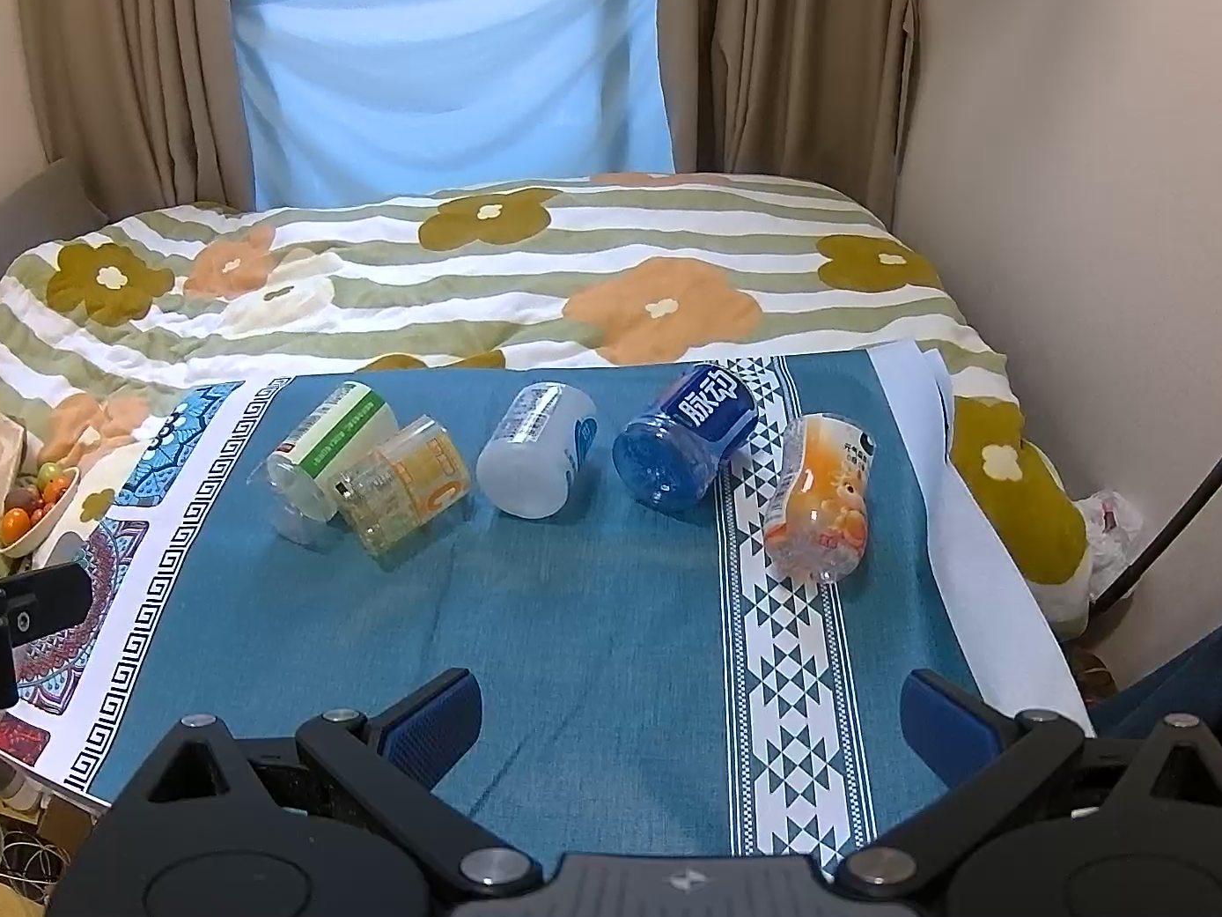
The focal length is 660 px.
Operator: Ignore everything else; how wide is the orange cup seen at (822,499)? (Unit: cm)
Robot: Just about 5.3cm.
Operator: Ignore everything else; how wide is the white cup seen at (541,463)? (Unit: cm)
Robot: Just about 5.9cm.
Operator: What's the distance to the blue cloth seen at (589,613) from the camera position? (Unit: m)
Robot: 0.372m.
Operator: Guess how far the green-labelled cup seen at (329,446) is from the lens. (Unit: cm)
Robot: The camera is 38.6cm from the green-labelled cup seen at (329,446).
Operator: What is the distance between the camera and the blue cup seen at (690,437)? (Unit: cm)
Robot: Depth: 38.8cm.
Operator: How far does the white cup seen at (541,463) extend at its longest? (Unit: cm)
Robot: around 9.1cm
